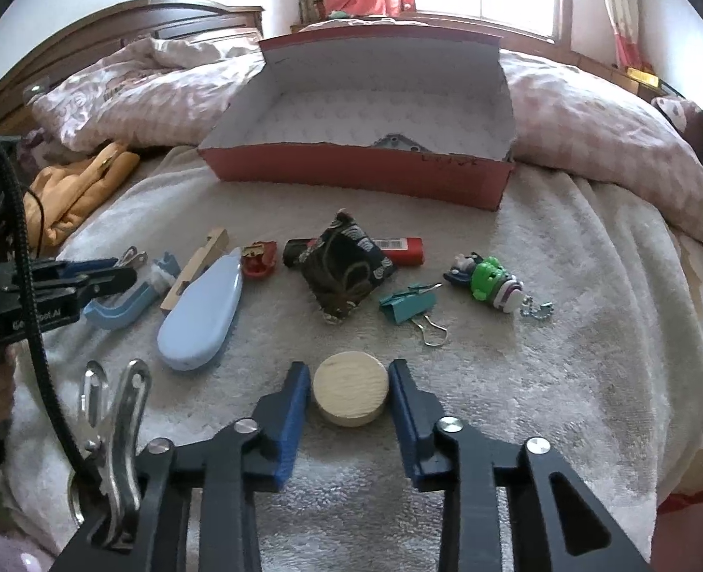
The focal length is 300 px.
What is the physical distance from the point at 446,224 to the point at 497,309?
0.077 m

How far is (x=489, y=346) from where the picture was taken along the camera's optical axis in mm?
131

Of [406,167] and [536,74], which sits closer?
[406,167]

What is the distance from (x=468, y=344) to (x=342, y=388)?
2.54 inches

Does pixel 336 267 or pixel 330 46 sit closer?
pixel 336 267

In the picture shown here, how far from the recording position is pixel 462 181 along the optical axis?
195mm

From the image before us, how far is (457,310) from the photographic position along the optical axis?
0.147m

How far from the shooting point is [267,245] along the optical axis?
7.18 inches

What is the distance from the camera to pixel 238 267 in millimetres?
161

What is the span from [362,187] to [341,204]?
27 millimetres

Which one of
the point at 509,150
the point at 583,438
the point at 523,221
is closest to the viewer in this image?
the point at 583,438

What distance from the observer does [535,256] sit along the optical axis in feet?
0.567

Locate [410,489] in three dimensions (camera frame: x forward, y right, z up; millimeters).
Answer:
(90, 22, -75)

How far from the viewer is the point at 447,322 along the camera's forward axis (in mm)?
142

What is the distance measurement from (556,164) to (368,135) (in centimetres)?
20.4

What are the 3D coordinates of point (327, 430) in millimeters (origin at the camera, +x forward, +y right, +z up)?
(109, -10, -58)

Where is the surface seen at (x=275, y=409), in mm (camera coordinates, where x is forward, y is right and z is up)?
(87, -24, -39)

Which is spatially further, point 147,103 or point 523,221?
point 147,103

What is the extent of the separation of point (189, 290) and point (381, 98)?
0.287 meters

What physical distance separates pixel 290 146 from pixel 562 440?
25.6 cm

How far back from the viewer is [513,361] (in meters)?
0.124

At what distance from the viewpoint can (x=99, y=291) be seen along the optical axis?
147 millimetres

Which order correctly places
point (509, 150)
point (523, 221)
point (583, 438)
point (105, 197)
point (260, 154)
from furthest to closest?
point (105, 197)
point (260, 154)
point (523, 221)
point (509, 150)
point (583, 438)
